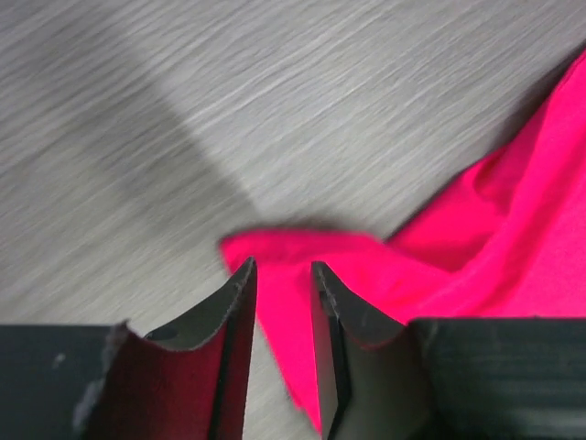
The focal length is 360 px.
nearer the camera, the spot at pixel (340, 407) or the spot at pixel (59, 73): the spot at pixel (340, 407)
direct distance the spot at pixel (340, 407)–the spot at pixel (303, 86): 148 mm
depth reading for the spot at pixel (250, 259): 160 mm
nearer of the spot at pixel (419, 172) and the spot at pixel (303, 86): the spot at pixel (303, 86)
closest between the spot at pixel (234, 365) and the spot at pixel (498, 213): the spot at pixel (234, 365)
the spot at pixel (234, 365) → the spot at pixel (59, 73) length: 132 mm
